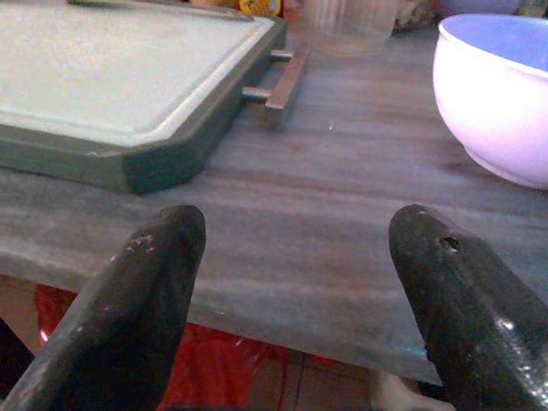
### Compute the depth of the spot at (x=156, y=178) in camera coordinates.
0.161 metres.

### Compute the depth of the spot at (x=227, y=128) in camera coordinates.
0.210 metres.

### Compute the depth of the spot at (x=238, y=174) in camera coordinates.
0.181 metres.

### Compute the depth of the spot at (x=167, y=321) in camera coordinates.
0.070 metres.

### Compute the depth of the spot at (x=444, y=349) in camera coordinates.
0.069 metres.

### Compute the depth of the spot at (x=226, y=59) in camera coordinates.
0.254 metres.

